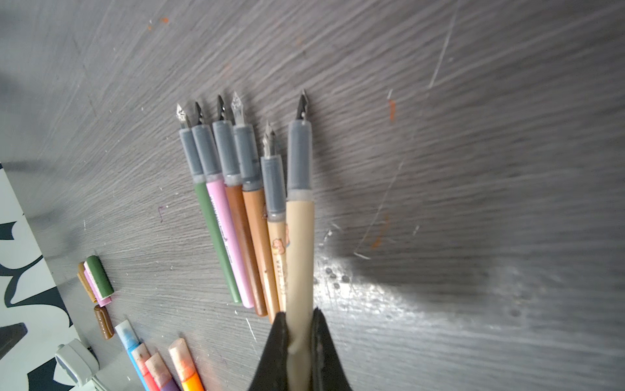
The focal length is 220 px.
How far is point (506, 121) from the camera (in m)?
0.067
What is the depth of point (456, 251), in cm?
8.2
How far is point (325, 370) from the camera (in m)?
0.063
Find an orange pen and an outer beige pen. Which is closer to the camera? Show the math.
Orange pen: pixel (244, 131), depth ≈ 10.9 cm
Outer beige pen: pixel (300, 269), depth ≈ 8.4 cm
Comparison: 8.4 < 10.9
Closer to the camera: outer beige pen
